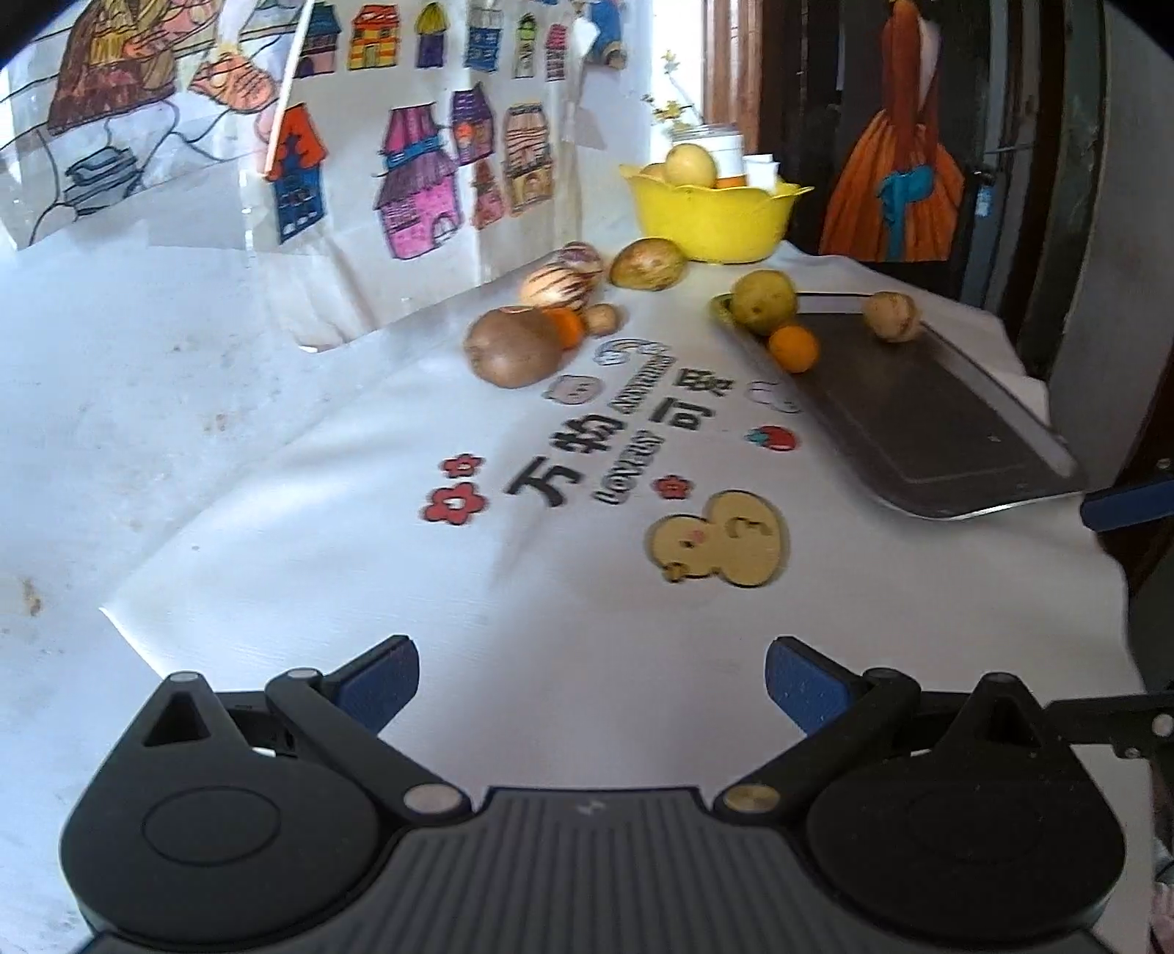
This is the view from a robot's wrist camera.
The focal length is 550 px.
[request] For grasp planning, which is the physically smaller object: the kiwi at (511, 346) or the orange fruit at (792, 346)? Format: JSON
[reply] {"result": "orange fruit"}
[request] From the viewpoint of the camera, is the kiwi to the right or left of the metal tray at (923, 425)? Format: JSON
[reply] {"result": "left"}
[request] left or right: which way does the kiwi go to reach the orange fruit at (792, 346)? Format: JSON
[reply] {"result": "right"}
